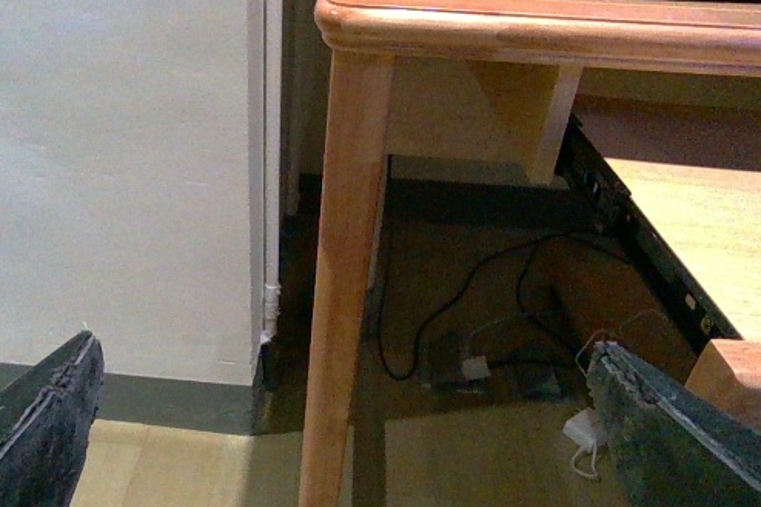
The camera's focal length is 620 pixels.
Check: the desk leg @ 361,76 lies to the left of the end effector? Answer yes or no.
no
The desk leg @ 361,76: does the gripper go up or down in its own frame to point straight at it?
down
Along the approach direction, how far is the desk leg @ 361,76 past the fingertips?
around 28.6 cm
